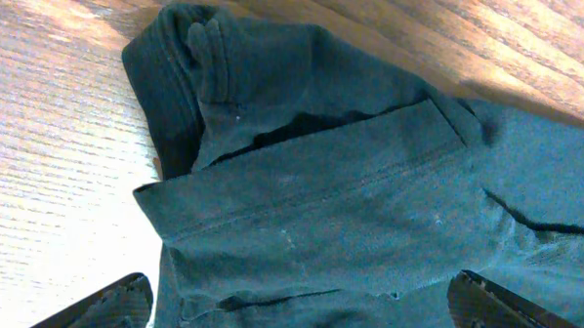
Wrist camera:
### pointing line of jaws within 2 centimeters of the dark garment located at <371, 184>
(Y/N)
N

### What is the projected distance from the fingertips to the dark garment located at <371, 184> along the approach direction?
5.3 centimeters

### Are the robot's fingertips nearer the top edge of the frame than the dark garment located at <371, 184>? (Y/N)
N

